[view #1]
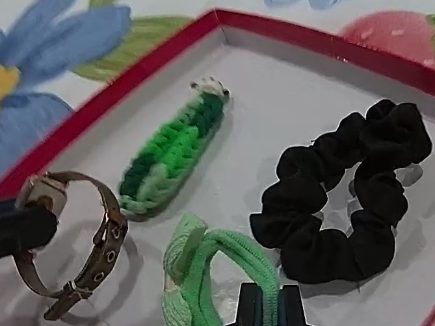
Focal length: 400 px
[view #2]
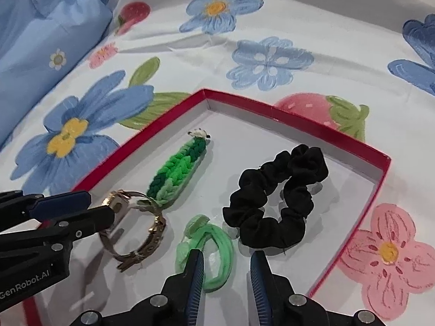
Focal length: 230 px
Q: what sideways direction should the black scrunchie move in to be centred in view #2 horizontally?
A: left
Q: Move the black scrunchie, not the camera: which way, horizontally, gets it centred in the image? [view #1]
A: left
